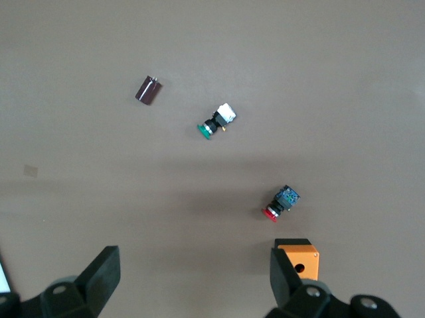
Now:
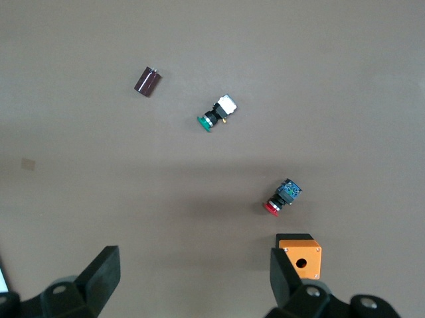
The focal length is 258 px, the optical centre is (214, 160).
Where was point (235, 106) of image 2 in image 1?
[234, 115]
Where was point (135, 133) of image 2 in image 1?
[136, 140]
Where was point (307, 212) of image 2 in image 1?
[305, 217]
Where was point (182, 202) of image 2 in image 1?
[183, 208]
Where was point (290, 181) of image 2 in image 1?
[288, 188]
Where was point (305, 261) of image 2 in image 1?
[303, 266]
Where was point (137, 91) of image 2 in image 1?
[138, 99]
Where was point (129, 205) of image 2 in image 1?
[131, 211]
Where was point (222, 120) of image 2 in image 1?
[222, 128]
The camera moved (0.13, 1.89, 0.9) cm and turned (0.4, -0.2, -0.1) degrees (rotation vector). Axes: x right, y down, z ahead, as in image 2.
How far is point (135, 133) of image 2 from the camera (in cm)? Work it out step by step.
Same point in image 1: (136, 140)
Lens distortion: small
Without the rotation = (136, 140) rotated by (-0.4, 0.2, 0.1) degrees = (137, 142)
Parallax in y = 142 - 133 = 9 px, too small to triangulate
Estimated depth ≈ 53.9 cm
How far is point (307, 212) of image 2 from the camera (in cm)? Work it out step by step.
Same point in image 1: (305, 217)
Lens distortion: small
Without the rotation = (305, 217) rotated by (-0.4, 0.2, 0.1) degrees = (306, 219)
Parallax in y = 219 - 212 = 7 px, too small to triangulate
Estimated depth ≈ 56.1 cm
